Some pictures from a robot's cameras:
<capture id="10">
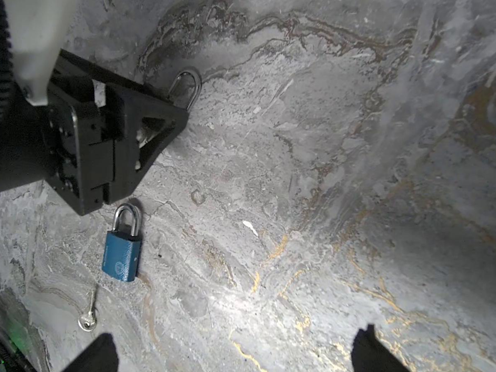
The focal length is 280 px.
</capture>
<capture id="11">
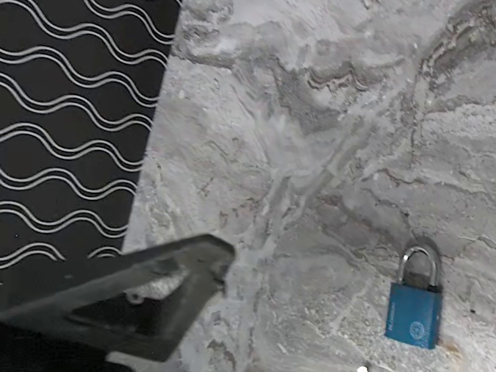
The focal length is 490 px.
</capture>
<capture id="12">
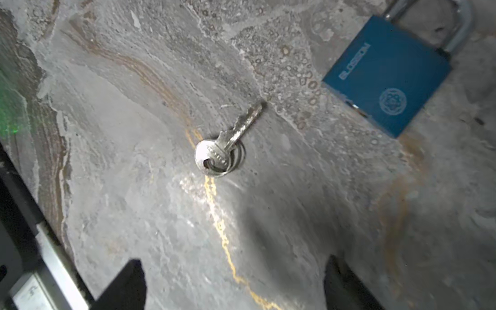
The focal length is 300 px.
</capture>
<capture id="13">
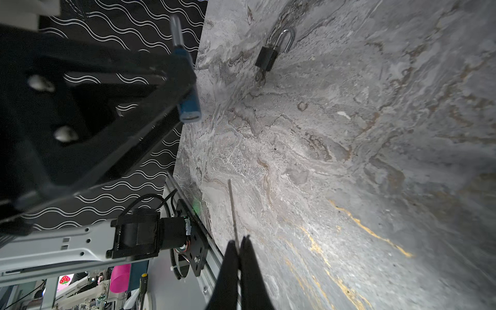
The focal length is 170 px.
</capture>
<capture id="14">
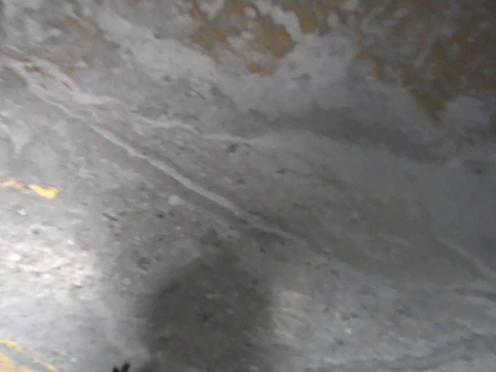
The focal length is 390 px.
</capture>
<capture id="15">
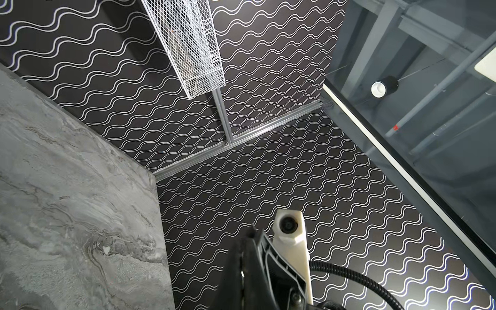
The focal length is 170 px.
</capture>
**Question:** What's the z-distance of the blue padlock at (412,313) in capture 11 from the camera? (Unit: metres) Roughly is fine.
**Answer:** 0.31m

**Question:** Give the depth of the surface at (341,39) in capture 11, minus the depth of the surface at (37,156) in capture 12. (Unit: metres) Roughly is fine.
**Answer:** 0.24m

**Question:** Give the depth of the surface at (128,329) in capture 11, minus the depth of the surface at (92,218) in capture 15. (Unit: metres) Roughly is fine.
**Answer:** -0.19m

